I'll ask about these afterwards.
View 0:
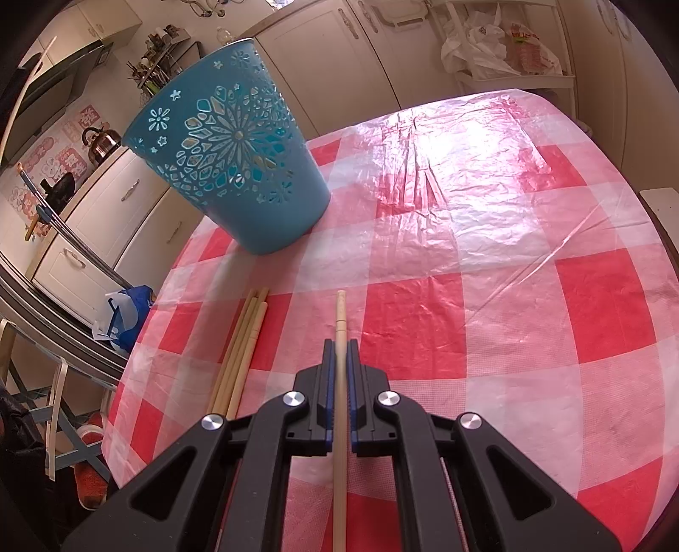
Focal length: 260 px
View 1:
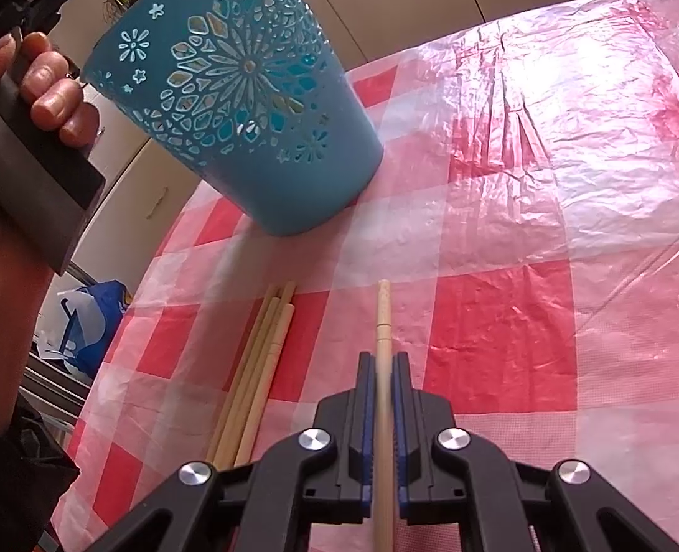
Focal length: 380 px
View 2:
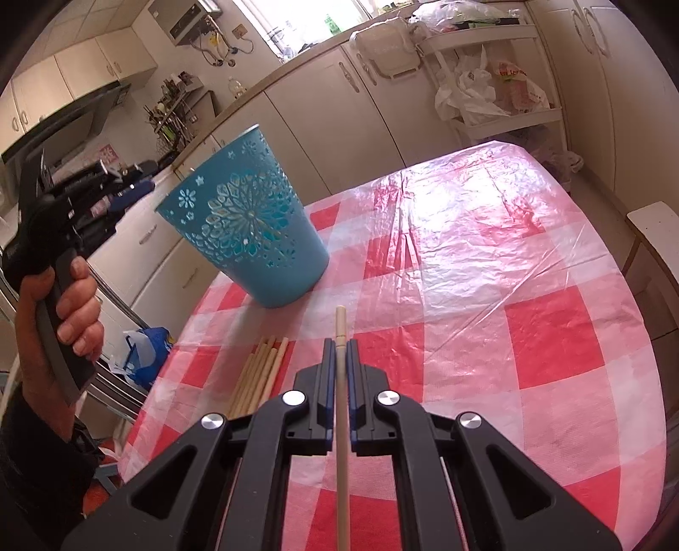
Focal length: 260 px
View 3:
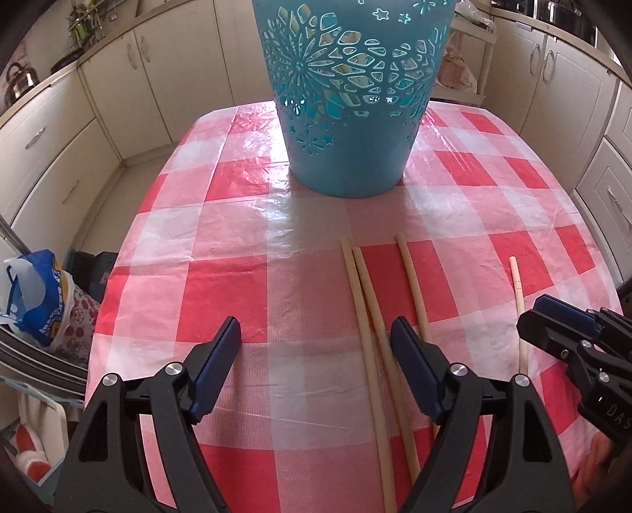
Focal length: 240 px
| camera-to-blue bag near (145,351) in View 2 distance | 627 mm. |
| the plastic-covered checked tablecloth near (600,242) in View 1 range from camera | 117 mm. |
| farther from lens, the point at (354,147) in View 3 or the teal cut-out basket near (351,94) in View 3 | The point at (354,147) in View 3. |
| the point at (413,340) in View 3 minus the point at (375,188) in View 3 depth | -80 mm. |
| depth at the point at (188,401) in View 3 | 61 mm. |
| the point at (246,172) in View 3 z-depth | 202 mm. |
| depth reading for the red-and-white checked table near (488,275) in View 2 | 164 mm. |
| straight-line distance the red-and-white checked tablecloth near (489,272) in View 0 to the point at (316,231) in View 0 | 137 mm. |
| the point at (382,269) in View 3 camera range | 144 mm. |
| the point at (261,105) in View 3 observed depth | 289 mm. |
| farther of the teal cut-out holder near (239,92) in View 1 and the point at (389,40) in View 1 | The point at (389,40) in View 1. |
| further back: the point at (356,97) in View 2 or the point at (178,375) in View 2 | The point at (356,97) in View 2. |
